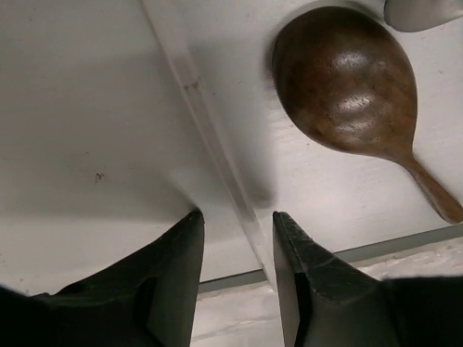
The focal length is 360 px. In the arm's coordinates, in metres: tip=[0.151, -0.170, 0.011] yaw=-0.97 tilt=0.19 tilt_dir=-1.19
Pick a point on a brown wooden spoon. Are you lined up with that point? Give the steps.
Brown wooden spoon: pixel (344, 80)
Spot straight below the gripper: (234, 212)
Offset right in the image ≈ 0.028 m
Offset up in the image ≈ 0.074 m
Image right, in the arm's axes = (cos(yaw), sin(yaw)) = (cos(-0.97), sin(-0.97)) = (0.565, -0.825)
Image up, in the arm's axes = (-sin(yaw), cos(yaw)) = (0.825, 0.565)
Move = offset right × image right + offset up × image up = 0.028 × (0.565, -0.825) + 0.074 × (0.825, 0.565) = (0.077, 0.019) m
New position = tip + move = (0.151, -0.170) + (0.077, 0.019) = (0.228, -0.151) m
Length of the move = √(0.077² + 0.019²) = 0.079 m
Lined up (within 0.02 m)? 0.079 ≥ 0.02, so no
